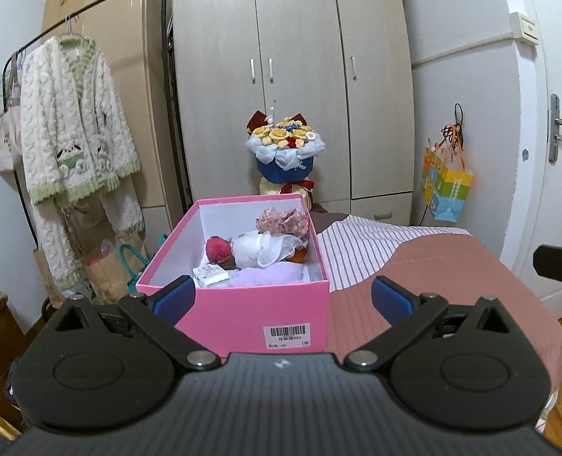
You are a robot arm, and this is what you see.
Given point (x=249, y=202) and point (x=476, y=190), return the one farther from the camera.

Point (x=476, y=190)

Please tell me the depth of point (x=496, y=124) as seen from the camera. Give it in centimeters.

61.8 cm

Give me the depth of point (x=402, y=269). Give it in centimeters.

44.8 cm

Is it point (x=212, y=131) or point (x=185, y=326) that's closer to the camera?

Point (x=185, y=326)

Judging from the image, how far is point (x=96, y=159) from point (x=402, y=269) in centimeters?

107.2 cm

How much distance separates the camera from point (x=96, y=159) in centimeters?

86.8 cm

